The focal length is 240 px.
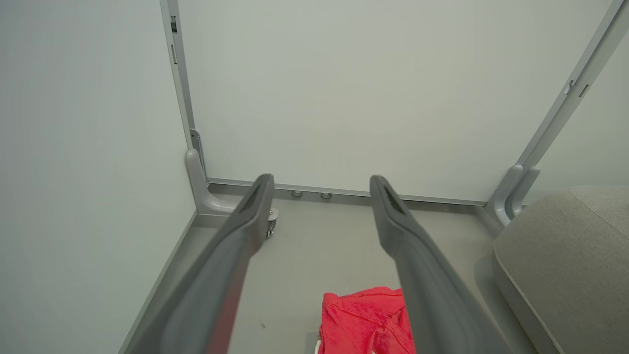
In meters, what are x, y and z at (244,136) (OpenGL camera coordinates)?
(-0.193, 0.090, -0.656)

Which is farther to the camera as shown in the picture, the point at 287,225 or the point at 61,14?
the point at 287,225

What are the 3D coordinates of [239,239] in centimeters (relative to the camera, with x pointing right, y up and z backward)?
(-2.3, -2.2, -7.4)

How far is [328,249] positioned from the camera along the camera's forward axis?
674 millimetres

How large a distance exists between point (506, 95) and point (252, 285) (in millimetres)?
803

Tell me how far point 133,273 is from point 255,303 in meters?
0.257

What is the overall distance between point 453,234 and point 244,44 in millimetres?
824

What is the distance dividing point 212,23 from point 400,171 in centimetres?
62.3

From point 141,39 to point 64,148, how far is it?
7.89 inches

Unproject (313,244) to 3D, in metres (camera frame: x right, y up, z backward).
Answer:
(-0.005, -0.212, -0.680)

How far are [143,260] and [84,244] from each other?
0.144m

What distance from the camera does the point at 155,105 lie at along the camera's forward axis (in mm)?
398

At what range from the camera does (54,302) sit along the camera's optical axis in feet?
0.790

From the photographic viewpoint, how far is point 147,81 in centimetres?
37.2

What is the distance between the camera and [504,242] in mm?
559

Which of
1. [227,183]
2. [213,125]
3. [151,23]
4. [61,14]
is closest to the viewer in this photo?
[61,14]

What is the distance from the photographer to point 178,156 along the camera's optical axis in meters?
0.499

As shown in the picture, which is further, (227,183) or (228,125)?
(227,183)

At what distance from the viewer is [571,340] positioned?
15.09 inches

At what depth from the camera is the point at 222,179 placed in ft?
2.417

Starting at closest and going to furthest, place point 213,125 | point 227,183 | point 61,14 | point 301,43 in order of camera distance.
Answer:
point 61,14, point 301,43, point 213,125, point 227,183

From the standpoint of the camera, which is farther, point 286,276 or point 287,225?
point 287,225

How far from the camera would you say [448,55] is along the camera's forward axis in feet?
1.813
